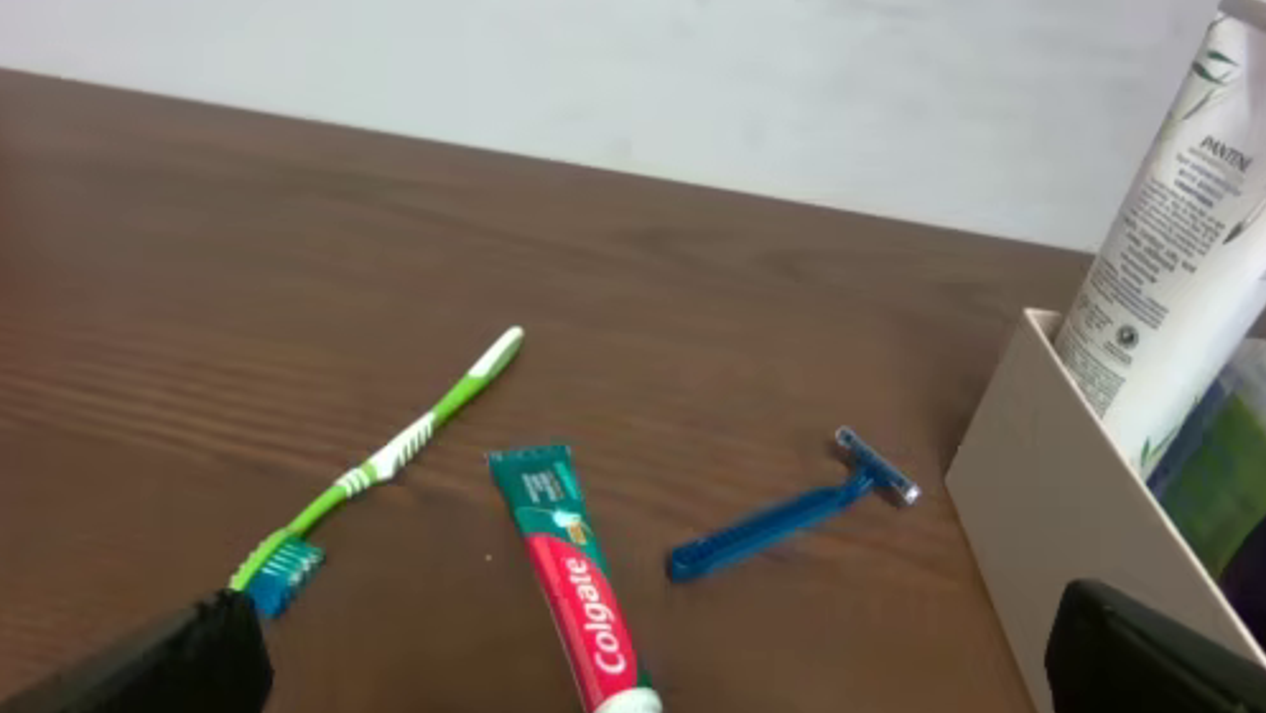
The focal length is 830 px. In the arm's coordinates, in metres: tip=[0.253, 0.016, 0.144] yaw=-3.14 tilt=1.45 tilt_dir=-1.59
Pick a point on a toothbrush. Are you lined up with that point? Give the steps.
Toothbrush: pixel (284, 561)
Spot straight below the gripper: below the picture
Offset right in the picture ≈ -0.097 m
Offset up in the picture ≈ 0.129 m
Picture right, in the arm's axes = (cos(yaw), sin(yaw)) = (cos(-3.14), sin(-3.14)) = (-1.000, -0.002)
Picture up, in the arm's axes = (-sin(yaw), cos(yaw)) = (0.002, -1.000)
Move = offset right · picture right + offset up · picture up = -0.097 · (-1.000, -0.002) + 0.129 · (0.002, -1.000) = (0.097, -0.129) m
Target = tip + move = (0.253, 0.016) + (0.097, -0.129) = (0.350, -0.113) m
Length of the move = √(0.097² + (-0.129)²) = 0.161 m
Lined up (within 0.02 m)? 0.161 ≥ 0.02, so no
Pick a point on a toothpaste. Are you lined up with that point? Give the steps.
Toothpaste: pixel (533, 472)
Spot straight below the gripper: below the picture
Offset right in the picture ≈ -0.019 m
Offset up in the picture ≈ 0.181 m
Picture right, in the arm's axes = (cos(yaw), sin(yaw)) = (cos(-3.14), sin(-3.14)) = (-1.000, -0.002)
Picture up, in the arm's axes = (-sin(yaw), cos(yaw)) = (0.002, -1.000)
Move = offset right · picture right + offset up · picture up = -0.019 · (-1.000, -0.002) + 0.181 · (0.002, -1.000) = (0.019, -0.181) m
Target = tip + move = (0.253, 0.016) + (0.019, -0.181) = (0.272, -0.165) m
Length of the move = √(0.019² + (-0.181)²) = 0.182 m
Lined up (within 0.02 m)? 0.182 ≥ 0.02, so no
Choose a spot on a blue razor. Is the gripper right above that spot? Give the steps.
Blue razor: pixel (760, 533)
Spot straight below the gripper: below the picture
Offset right in the picture ≈ 0.072 m
Offset up in the picture ≈ 0.167 m
Picture right, in the arm's axes = (cos(yaw), sin(yaw)) = (cos(-3.14), sin(-3.14)) = (-1.000, -0.002)
Picture up, in the arm's axes = (-sin(yaw), cos(yaw)) = (0.002, -1.000)
Move = offset right · picture right + offset up · picture up = 0.072 · (-1.000, -0.002) + 0.167 · (0.002, -1.000) = (-0.072, -0.167) m
Target = tip + move = (0.253, 0.016) + (-0.072, -0.167) = (0.181, -0.151) m
Length of the move = √((-0.072)² + (-0.167)²) = 0.182 m
Lined up (within 0.02 m)? 0.182 ≥ 0.02, so no
